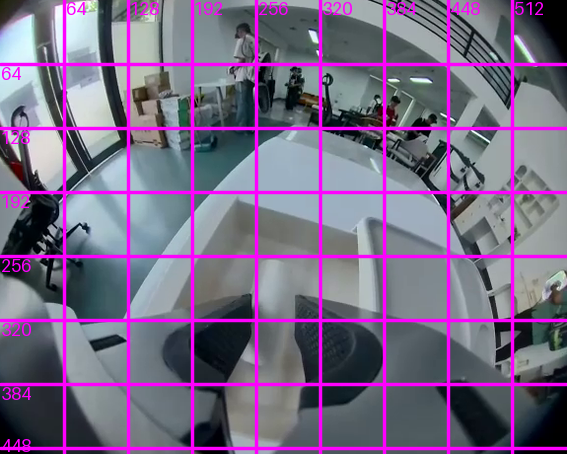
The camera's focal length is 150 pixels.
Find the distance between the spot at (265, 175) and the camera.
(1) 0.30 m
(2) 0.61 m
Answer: 1
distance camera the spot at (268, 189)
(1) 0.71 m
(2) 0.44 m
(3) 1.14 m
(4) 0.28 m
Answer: 4
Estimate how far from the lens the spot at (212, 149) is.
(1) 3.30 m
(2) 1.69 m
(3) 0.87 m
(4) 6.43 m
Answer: 2
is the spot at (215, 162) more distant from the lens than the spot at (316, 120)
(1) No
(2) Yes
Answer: 1
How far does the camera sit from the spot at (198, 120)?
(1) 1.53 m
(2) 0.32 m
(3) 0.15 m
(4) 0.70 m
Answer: 1
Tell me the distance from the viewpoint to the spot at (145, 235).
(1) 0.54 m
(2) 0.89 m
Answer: 2
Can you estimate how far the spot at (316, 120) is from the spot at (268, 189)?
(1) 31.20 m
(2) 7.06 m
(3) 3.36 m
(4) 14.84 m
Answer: 3
